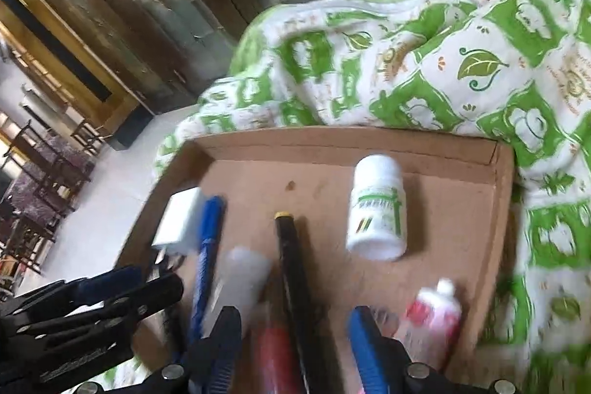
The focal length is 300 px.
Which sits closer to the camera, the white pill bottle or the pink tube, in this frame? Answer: That would be the pink tube.
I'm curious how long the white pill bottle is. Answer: 69 mm, roughly.
